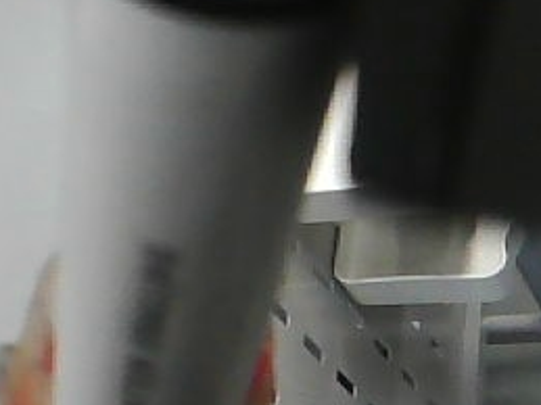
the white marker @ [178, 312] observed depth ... 64 millimetres.
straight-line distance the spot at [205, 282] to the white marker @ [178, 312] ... 3 millimetres.
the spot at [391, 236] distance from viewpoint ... 557 millimetres.
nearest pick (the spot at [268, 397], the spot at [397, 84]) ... The spot at [397, 84].
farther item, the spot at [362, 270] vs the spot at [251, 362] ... The spot at [362, 270].
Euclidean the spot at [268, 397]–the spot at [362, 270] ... 461 millimetres.
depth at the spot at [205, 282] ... 63 millimetres.
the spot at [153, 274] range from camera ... 62 millimetres.
